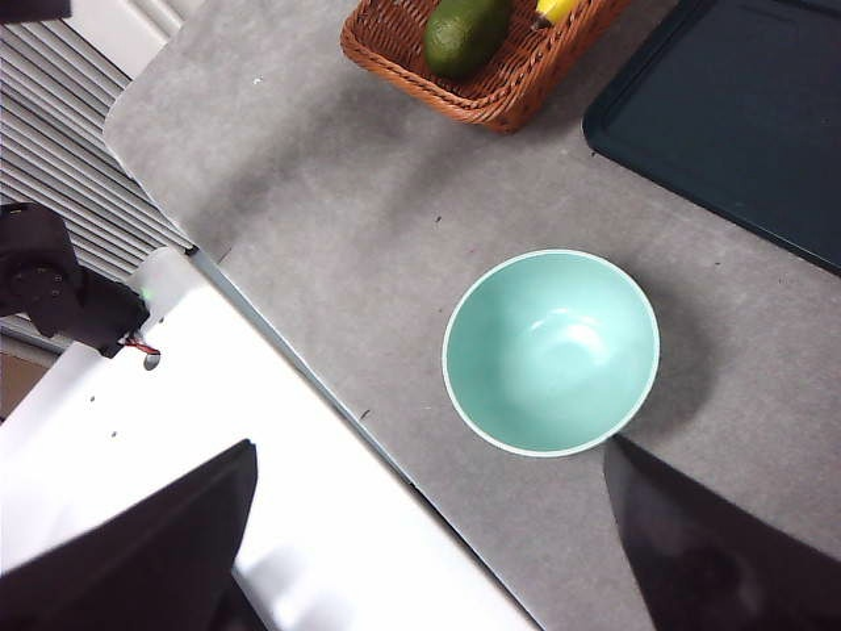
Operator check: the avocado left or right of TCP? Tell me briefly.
Right, that's it.
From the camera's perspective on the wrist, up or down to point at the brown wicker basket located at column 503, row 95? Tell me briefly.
Needs to go up.
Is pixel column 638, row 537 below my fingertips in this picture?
Yes.
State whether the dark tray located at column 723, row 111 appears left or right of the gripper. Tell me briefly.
That's right.
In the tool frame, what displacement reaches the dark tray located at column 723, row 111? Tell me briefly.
Move 192 millimeters right, 55 millimeters up and 309 millimeters forward.
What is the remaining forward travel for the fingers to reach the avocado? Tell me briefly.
398 millimeters or so.
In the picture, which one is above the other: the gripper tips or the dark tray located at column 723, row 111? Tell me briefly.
The dark tray located at column 723, row 111 appears above the gripper tips in the picture.
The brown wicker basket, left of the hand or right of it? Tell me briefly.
Easy: right.
